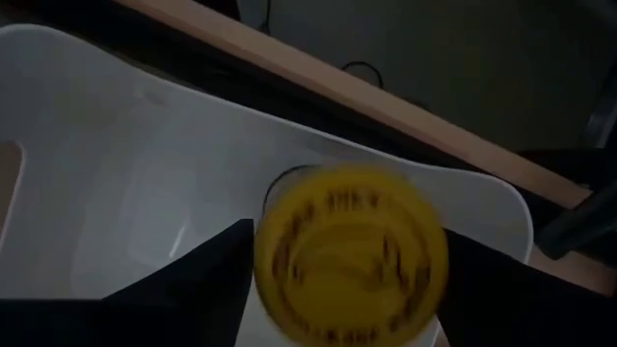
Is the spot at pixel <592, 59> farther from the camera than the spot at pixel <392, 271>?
Yes.
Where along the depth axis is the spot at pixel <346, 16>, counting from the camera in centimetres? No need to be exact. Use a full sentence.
Relative to the camera, the spot at pixel <346, 16> sits at a depth of 98cm.
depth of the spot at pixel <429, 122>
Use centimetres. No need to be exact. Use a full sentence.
The z-distance from the camera to the spot at pixel <429, 122> is 19cm.
